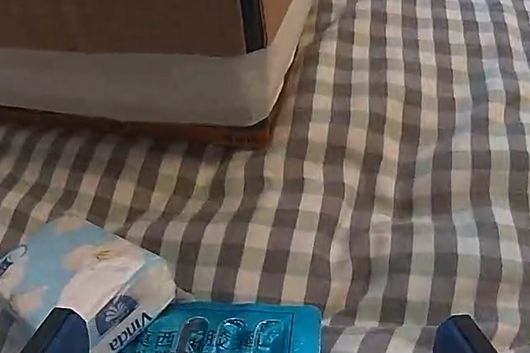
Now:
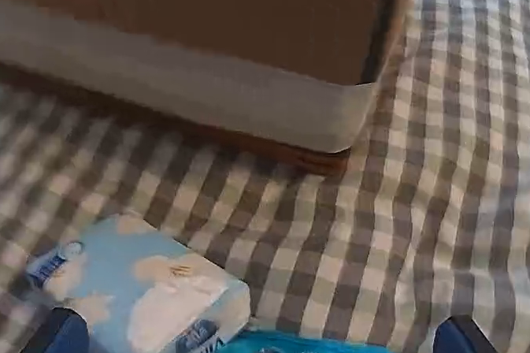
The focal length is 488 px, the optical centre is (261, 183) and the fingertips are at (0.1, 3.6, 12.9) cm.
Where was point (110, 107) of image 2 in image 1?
[52, 122]
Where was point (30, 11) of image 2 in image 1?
out of view
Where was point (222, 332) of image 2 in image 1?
[145, 307]
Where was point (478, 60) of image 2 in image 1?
[405, 12]
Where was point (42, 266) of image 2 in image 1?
out of view
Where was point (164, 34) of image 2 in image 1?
[77, 45]
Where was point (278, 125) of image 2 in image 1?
[191, 108]
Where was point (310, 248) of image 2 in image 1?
[239, 220]
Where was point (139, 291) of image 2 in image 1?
[67, 278]
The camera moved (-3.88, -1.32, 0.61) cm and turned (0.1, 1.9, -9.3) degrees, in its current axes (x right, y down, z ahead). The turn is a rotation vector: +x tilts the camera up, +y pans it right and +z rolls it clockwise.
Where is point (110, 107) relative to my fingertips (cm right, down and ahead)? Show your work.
Match in image 1: (52, 122)
Lens distortion: too large to triangulate
Estimated depth ≈ 23.0 cm
Right of the camera ≈ -7.4 cm
Down from the camera ≈ -3.7 cm
From the fingertips = (right, down, depth) - fingertips = (-7.4, -3.7, 23.0) - (0.1, 3.6, 12.9) = (-7.5, -7.3, 10.1) cm
Between the fingers? no
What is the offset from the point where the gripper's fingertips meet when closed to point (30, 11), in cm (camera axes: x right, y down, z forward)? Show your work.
Match in image 1: out of view, so can't triangulate
Estimated depth ≈ 19.1 cm
Right of the camera ≈ -10.4 cm
Down from the camera ≈ -7.7 cm
From the fingertips = (right, down, depth) - fingertips = (-10.4, -7.7, 19.1) - (0.1, 3.6, 12.9) = (-10.5, -11.3, 6.2) cm
Between the fingers? no
